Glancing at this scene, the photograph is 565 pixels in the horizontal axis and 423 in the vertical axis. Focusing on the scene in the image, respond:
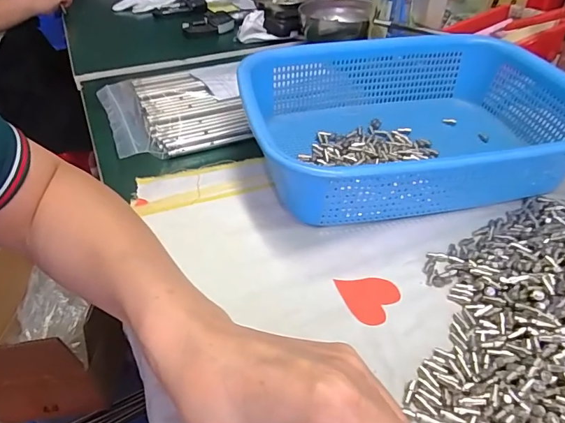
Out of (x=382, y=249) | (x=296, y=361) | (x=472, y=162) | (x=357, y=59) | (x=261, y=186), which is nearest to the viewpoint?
(x=296, y=361)

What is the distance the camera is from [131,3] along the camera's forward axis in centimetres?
85.8

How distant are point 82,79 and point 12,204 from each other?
0.36m

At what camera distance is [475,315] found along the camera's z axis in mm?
267

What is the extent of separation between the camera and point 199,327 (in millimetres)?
193

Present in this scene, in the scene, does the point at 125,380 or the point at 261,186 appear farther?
the point at 125,380

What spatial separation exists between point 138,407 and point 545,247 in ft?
2.66

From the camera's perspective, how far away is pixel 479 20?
554 millimetres

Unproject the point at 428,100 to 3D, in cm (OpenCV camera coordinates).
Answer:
(16.3, -12.5, 47.5)

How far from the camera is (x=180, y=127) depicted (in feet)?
1.41

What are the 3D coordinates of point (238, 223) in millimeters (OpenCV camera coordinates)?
(-35, 9, 334)

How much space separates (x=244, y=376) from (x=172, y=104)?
35.9 cm

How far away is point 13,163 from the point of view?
0.26 m

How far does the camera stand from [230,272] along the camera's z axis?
0.982 ft

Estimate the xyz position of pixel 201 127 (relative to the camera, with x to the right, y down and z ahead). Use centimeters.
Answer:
(-8.5, -8.9, 43.5)

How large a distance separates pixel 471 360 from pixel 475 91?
0.32m

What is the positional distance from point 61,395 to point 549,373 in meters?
0.73

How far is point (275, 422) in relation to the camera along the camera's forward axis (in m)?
0.16

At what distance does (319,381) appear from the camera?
159 millimetres

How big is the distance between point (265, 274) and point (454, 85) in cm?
32.2

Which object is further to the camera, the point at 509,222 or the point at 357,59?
the point at 357,59

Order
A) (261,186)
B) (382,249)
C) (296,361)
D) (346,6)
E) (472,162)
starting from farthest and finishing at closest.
(346,6)
(261,186)
(382,249)
(472,162)
(296,361)

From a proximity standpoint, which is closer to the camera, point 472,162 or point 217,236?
point 472,162
